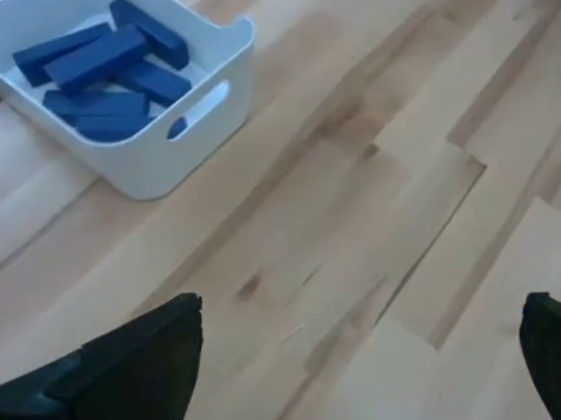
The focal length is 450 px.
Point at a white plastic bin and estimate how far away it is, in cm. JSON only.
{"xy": [48, 8], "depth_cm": 35.4}
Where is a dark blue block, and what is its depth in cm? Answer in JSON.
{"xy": [88, 65], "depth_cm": 33.4}
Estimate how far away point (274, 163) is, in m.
0.349
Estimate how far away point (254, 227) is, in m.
0.324
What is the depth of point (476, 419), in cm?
28.1
